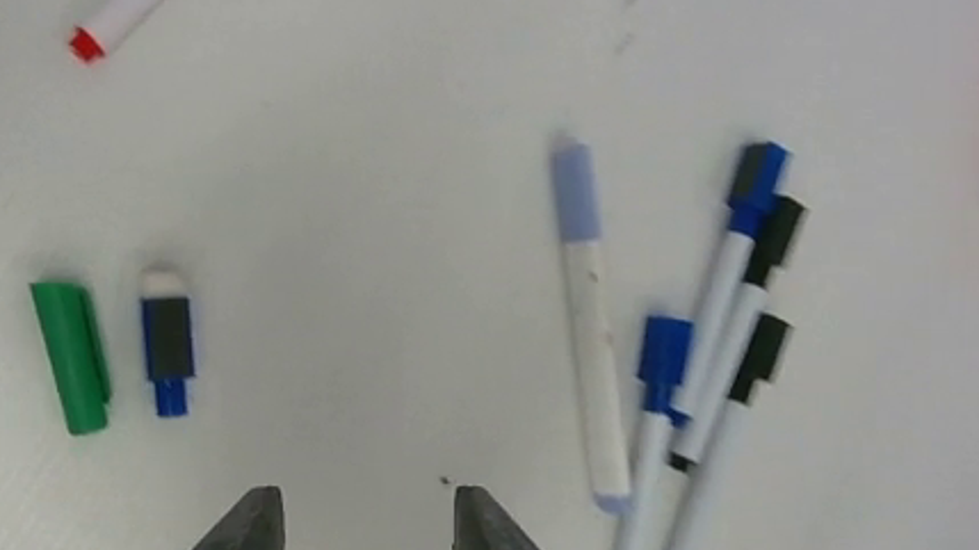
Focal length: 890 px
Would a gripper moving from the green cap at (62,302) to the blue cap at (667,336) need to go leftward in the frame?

no

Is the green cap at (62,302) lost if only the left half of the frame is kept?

no

